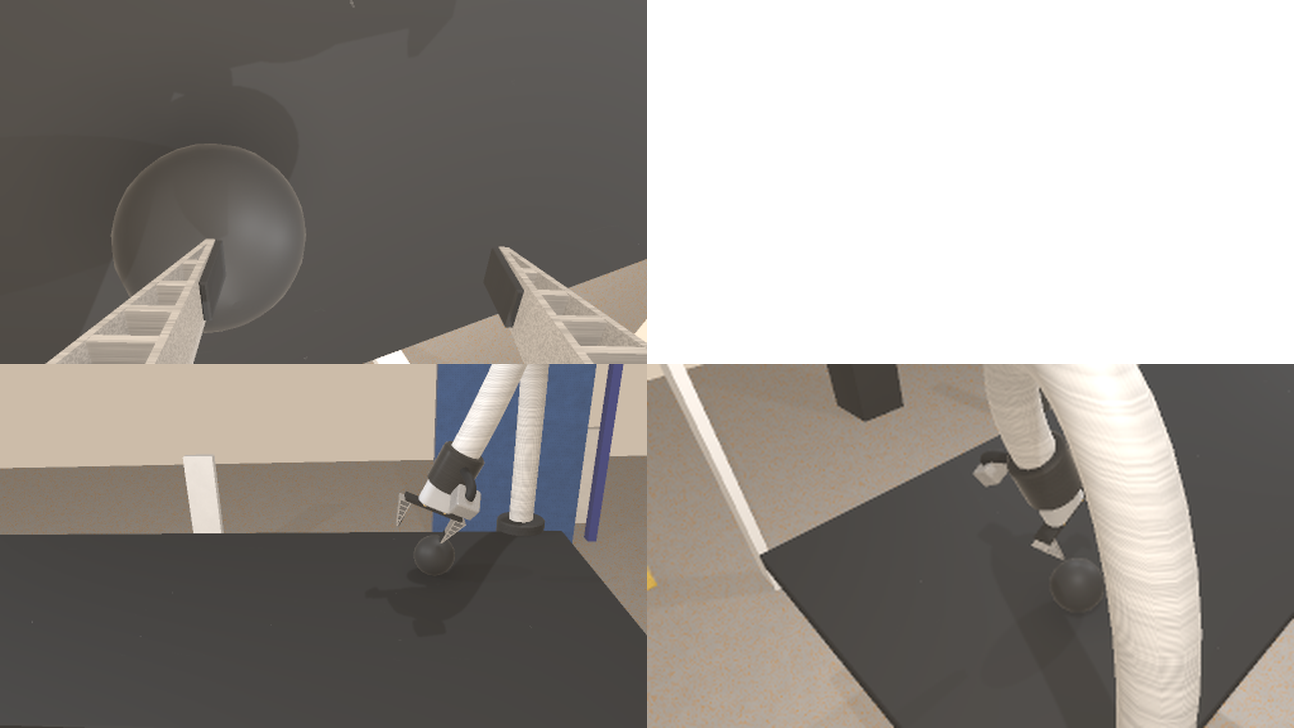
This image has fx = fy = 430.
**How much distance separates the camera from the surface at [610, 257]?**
42.6 centimeters.

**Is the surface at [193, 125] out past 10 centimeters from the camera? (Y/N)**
Y.

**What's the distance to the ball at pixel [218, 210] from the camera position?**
12.7 centimeters.

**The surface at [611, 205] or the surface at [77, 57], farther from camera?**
The surface at [611, 205].

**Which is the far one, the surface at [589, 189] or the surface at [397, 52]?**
The surface at [589, 189].

